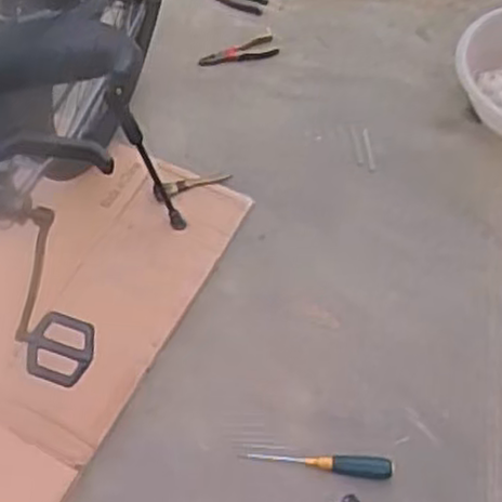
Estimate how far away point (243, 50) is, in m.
1.61
